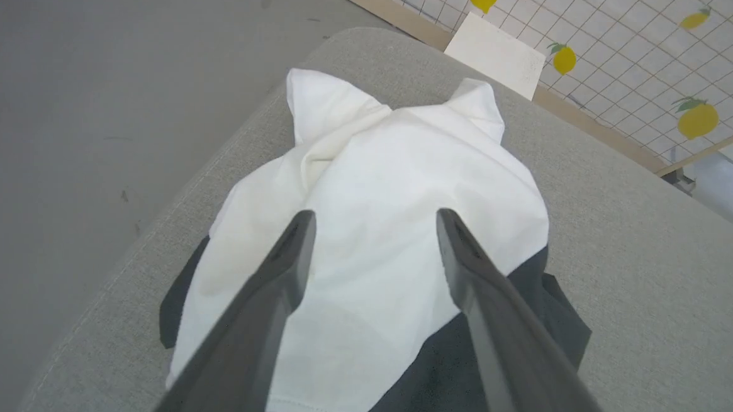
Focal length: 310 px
What's the as-the-crow-flies distance from the spot at pixel (567, 302) to the spot at pixel (116, 164) in cm? Digits only. -> 75.9
what is distance of the crumpled garment at (390, 157) to the camera
In cm, please. Digits only. -> 20.1
Compute the depth of the spot at pixel (17, 115) in camera coordinates. In cm, please. Digits only. -> 58.7
How far does the camera sit from the spot at pixel (671, 68) in cm? Digits only. -> 63.8
Find the depth of the spot at pixel (567, 302). In cm, please. Digits only. -> 23.9
Which is farther out, the spot at pixel (256, 13) or the spot at pixel (637, 318)? -> spot at pixel (256, 13)
From where the camera sits, does the spot at pixel (116, 164) lie nearer than the spot at pixel (610, 94)? True or false? -> True.
What's the straight distance from the crumpled garment at (390, 157) over to the spot at pixel (610, 94) in cm? Digits only. -> 83.7
